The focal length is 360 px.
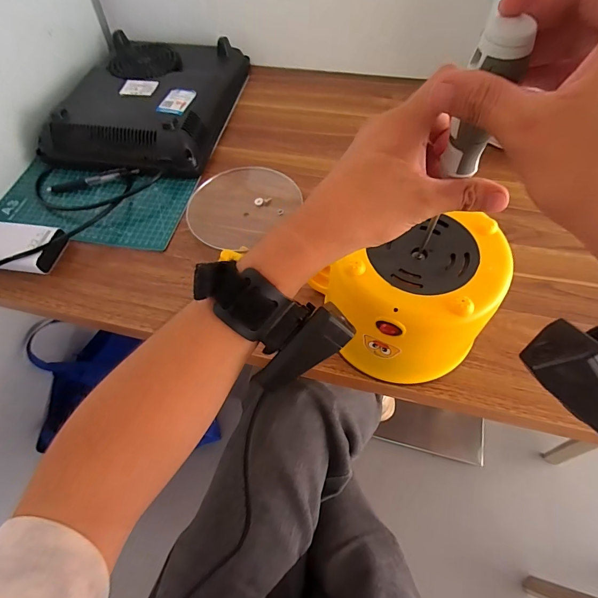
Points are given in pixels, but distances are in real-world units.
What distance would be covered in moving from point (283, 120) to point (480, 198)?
517mm

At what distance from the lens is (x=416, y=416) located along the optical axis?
104.7cm

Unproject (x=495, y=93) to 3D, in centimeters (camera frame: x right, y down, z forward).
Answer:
(8.9, -9.3, 16.1)

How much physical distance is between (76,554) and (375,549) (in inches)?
14.17

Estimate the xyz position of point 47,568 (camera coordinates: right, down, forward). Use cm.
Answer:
(-12.9, 13.8, 18.2)

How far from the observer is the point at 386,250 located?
326 mm

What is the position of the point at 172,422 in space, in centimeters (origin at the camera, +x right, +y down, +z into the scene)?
(-7.8, 7.6, 21.8)

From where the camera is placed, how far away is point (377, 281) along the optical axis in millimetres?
299

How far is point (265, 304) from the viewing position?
0.210m

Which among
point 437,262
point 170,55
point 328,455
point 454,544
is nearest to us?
point 437,262

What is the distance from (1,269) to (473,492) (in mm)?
1141

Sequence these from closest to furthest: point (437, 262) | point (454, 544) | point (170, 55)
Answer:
1. point (437, 262)
2. point (170, 55)
3. point (454, 544)

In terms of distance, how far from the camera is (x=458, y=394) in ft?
1.198

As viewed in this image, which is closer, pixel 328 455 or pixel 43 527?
pixel 43 527

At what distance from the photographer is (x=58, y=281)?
18.48 inches

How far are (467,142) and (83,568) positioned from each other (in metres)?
0.317

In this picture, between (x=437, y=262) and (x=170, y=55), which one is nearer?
(x=437, y=262)

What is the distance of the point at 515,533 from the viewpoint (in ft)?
2.974

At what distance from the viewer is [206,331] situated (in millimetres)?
208

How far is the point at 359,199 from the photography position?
0.674 ft

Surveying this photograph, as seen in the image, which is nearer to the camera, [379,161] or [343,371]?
[379,161]

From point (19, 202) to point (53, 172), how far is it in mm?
69

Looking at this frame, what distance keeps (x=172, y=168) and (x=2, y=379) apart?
0.519 m
